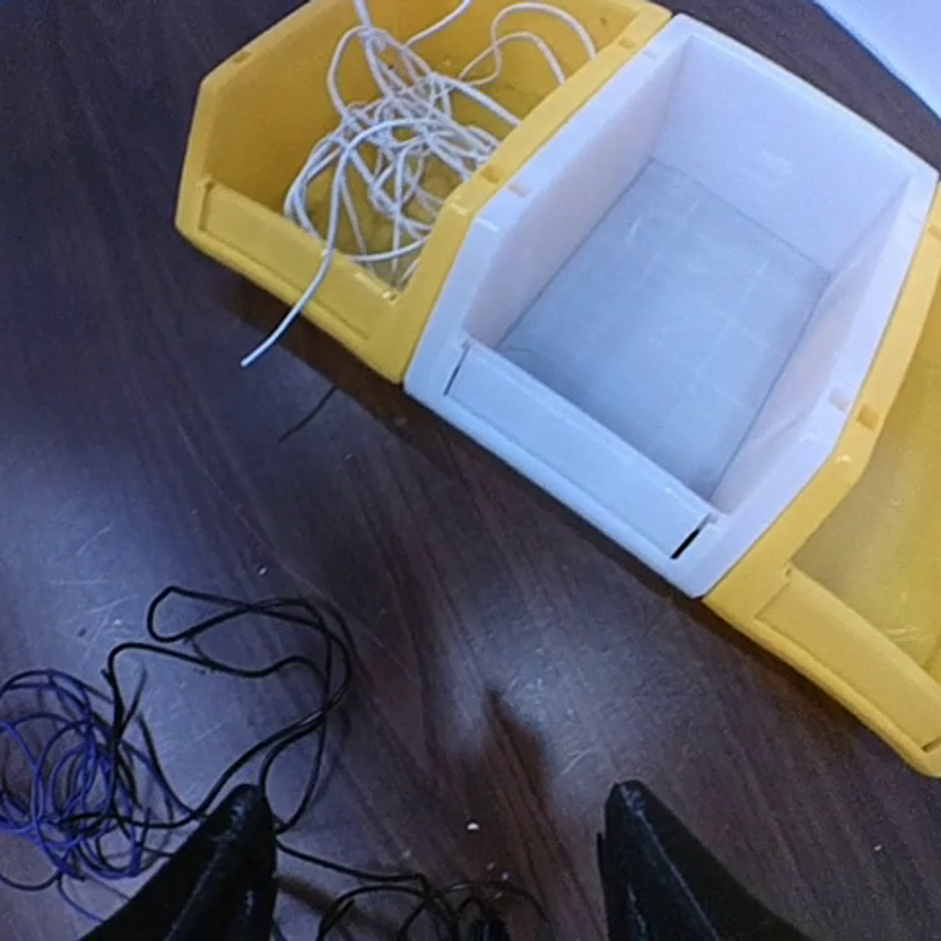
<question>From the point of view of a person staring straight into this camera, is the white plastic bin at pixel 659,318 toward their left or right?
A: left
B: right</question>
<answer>A</answer>
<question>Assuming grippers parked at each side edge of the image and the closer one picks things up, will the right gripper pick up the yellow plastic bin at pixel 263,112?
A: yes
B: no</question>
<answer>B</answer>
